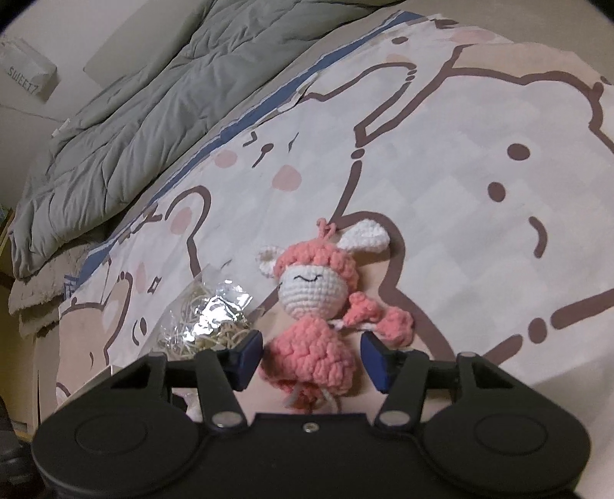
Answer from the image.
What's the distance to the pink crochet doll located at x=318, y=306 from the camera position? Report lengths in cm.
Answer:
Its depth is about 16.3 centimetres.
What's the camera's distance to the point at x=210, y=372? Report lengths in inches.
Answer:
It's roughly 3.1 inches from the lens.
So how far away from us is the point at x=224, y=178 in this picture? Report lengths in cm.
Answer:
I'd say 34.2 centimetres.
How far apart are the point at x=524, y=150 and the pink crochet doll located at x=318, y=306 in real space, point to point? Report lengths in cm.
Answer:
Roughly 19.2 centimetres.
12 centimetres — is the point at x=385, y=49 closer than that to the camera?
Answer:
No.
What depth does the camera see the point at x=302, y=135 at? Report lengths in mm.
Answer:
It's roughly 300 millimetres from the lens.
